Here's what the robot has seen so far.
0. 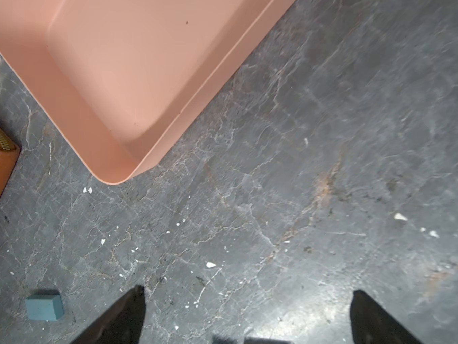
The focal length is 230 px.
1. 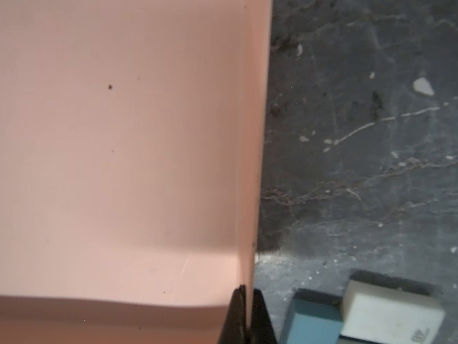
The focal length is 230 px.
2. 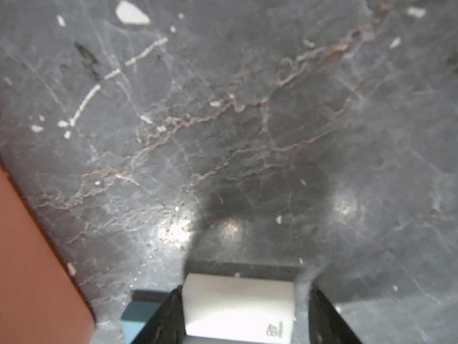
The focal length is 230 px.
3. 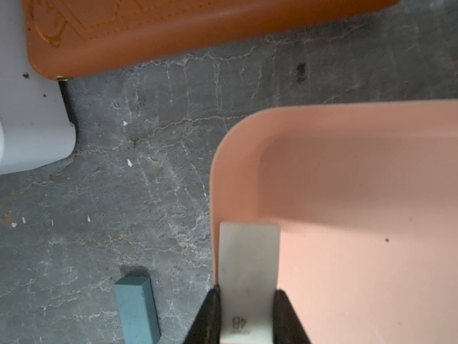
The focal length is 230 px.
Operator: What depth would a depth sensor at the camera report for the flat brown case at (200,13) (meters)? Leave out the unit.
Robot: 0.100
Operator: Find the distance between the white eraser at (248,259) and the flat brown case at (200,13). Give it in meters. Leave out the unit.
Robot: 0.098
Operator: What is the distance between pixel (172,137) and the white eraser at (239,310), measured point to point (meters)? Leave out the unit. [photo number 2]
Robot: 0.068
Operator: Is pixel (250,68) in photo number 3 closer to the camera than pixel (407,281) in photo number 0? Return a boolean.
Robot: True
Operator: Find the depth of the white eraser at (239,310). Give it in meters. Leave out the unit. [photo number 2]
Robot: 0.092
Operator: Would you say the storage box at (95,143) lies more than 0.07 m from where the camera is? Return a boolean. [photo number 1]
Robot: True
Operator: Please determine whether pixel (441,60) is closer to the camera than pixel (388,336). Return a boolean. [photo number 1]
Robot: True
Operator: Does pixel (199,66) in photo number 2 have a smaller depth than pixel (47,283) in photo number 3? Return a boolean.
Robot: True
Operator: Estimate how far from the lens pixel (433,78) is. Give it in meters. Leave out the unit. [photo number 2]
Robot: 0.058
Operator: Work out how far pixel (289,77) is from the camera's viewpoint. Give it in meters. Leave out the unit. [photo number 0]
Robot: 0.182
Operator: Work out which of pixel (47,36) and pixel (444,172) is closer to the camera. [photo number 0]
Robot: pixel (444,172)
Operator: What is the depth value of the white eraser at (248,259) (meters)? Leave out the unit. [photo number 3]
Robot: 0.087
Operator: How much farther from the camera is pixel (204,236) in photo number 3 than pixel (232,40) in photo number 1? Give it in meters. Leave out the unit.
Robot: 0.057
